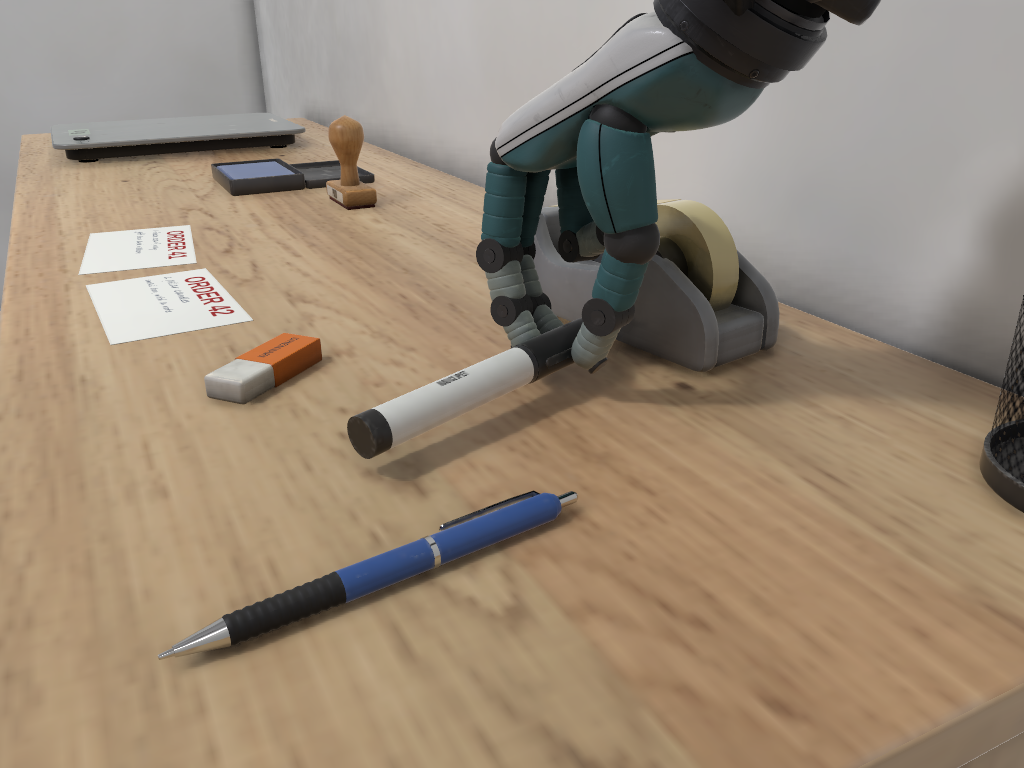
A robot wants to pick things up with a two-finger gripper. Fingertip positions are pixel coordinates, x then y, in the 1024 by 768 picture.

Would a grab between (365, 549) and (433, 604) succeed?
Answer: Yes

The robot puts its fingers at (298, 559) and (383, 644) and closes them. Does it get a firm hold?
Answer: Yes

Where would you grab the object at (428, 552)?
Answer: [[375, 552], [422, 600]]

